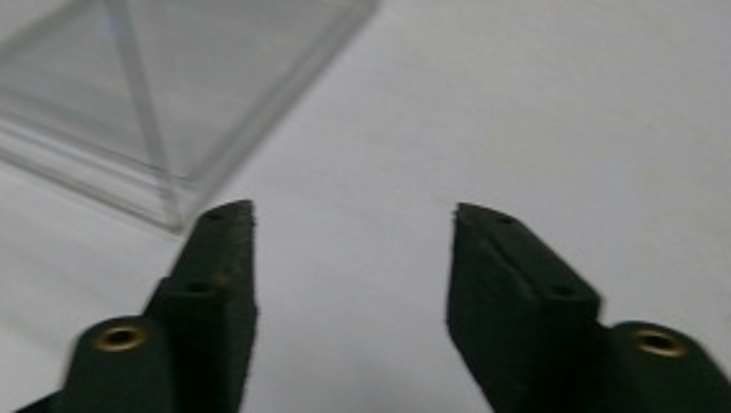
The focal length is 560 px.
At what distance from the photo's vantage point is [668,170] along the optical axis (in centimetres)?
23.1

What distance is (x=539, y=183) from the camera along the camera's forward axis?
22.1 cm

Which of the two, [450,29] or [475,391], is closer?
[475,391]

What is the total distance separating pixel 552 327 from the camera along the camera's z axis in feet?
0.247

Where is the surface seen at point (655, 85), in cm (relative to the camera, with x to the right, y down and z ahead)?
(13.1, -5.5, 27.1)

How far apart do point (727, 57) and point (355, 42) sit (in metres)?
0.179

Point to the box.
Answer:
[137,62]

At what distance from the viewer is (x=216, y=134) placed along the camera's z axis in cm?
22.9

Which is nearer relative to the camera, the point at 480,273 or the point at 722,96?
the point at 480,273

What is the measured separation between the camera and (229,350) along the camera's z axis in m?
0.074

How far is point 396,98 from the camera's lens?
0.254 meters

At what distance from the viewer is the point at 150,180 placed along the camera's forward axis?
20.9 cm

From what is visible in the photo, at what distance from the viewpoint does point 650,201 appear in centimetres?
21.9

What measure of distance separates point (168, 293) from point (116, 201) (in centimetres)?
14.6

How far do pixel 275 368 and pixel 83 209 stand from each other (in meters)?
0.098

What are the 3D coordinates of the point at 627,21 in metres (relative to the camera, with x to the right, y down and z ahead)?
(0.136, -0.096, 0.310)

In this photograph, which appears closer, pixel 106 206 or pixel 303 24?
pixel 106 206

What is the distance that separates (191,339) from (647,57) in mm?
282
